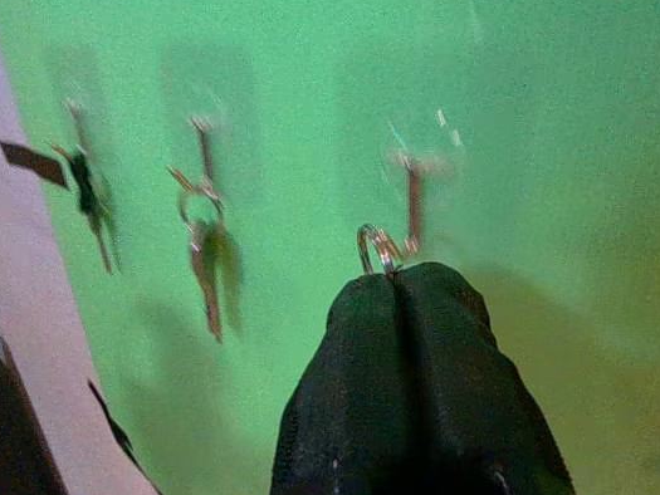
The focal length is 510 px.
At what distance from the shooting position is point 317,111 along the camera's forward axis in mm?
133

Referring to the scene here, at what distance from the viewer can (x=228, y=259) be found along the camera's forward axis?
7.45 inches

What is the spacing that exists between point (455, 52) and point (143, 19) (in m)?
0.120

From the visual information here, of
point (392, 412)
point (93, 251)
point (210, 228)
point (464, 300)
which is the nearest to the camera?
point (392, 412)

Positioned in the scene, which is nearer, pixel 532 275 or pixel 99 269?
pixel 532 275

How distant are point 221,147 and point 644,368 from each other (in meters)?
0.133

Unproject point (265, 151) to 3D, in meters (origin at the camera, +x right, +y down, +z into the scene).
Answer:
(-0.019, -0.029, 0.153)

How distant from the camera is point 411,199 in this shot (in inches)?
4.78

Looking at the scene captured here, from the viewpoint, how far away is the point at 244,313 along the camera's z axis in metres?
0.195

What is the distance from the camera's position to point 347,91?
0.406ft

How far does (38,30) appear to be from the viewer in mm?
238

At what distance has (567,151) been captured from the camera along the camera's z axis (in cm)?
9.2

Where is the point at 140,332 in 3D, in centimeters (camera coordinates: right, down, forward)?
(-10.4, 4.7, 28.6)

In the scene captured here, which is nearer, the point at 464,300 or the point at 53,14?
the point at 464,300

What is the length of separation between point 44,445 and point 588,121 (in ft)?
2.755

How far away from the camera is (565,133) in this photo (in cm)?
9.1

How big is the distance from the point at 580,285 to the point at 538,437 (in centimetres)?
4.7
